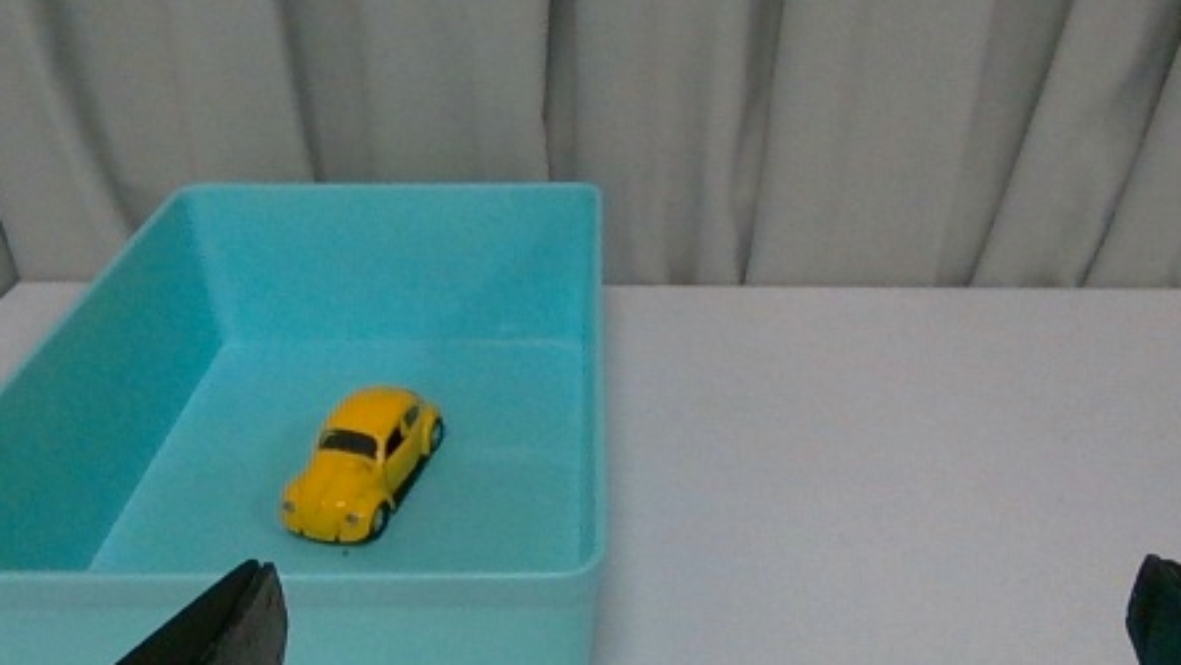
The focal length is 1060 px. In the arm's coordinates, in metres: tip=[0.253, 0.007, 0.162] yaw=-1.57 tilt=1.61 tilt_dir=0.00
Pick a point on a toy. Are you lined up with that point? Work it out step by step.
Toy: pixel (362, 465)
Where the gripper would land if it went straight down: below the image
Error right in the image ~ -0.105 m
Error up in the image ~ 0.302 m
Image right, in the arm's axes = (cos(yaw), sin(yaw)) = (cos(-1.57), sin(-1.57)) = (0.001, -1.000)
Image up, in the arm's axes = (-sin(yaw), cos(yaw)) = (1.000, 0.001)
Move = error right * image right + error up * image up = -0.105 * (0.001, -1.000) + 0.302 * (1.000, 0.001) = (0.302, 0.105) m
Goal = tip + move = (0.253, 0.007) + (0.302, 0.105) = (0.555, 0.112) m
Distance to move = sqrt(0.302**2 + 0.105**2) = 0.320 m
Lined up (within 0.02 m)? 0.320 >= 0.02, so no
